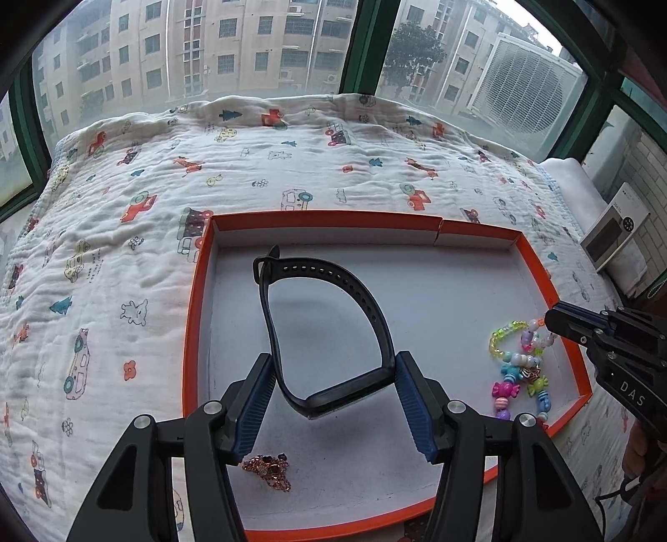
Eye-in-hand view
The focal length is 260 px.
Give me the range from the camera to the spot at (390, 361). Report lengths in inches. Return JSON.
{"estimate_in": 4.8}

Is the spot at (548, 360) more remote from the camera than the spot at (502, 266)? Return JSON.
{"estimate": false}

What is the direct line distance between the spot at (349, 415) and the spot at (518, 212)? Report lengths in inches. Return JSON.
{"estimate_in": 14.5}

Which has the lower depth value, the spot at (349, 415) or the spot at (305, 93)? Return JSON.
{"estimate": "spot at (349, 415)"}

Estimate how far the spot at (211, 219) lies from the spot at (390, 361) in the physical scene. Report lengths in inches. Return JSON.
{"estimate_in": 5.6}

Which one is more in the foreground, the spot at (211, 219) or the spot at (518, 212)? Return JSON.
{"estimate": "spot at (211, 219)"}

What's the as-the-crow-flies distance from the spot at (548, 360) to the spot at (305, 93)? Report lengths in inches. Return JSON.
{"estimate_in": 18.3}

